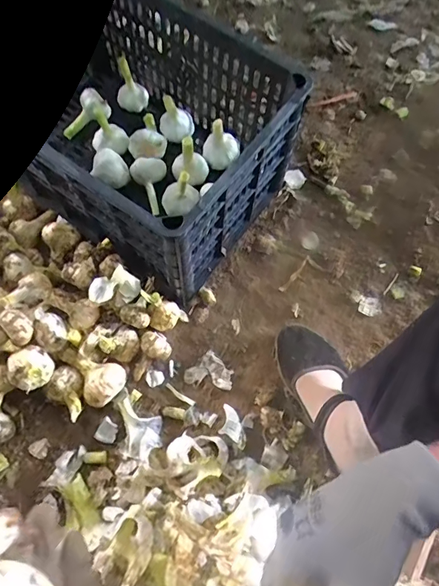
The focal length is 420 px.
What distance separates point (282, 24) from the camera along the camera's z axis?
88.8cm

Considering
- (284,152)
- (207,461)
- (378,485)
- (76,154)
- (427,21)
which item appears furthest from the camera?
(427,21)

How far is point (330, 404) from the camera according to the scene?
525 millimetres

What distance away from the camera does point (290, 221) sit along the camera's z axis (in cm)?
71.8

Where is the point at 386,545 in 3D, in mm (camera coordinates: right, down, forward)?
(97, 147, 246)

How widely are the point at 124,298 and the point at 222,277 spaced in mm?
166

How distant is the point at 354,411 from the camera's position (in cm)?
49.0

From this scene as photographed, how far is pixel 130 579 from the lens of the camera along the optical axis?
0.482m

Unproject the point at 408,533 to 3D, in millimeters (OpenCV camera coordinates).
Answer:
(110, 140, 246)

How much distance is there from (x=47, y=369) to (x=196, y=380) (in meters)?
0.206

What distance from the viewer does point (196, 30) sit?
58.4cm

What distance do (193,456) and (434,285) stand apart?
46.1 cm

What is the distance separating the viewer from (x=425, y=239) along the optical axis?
690mm

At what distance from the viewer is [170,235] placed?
46.1 centimetres

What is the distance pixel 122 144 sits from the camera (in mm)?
695

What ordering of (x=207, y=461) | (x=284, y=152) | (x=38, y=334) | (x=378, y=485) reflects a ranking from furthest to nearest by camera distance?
1. (x=284, y=152)
2. (x=38, y=334)
3. (x=207, y=461)
4. (x=378, y=485)

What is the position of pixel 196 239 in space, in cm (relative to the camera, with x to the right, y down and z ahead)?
(-3.0, -7.0, 54.6)

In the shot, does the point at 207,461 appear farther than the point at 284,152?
No

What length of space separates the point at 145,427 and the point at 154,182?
376 millimetres

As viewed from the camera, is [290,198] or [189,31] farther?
[290,198]

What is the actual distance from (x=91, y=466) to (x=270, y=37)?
0.816 meters

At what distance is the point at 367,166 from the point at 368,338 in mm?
316

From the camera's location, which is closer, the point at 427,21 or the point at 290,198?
the point at 290,198
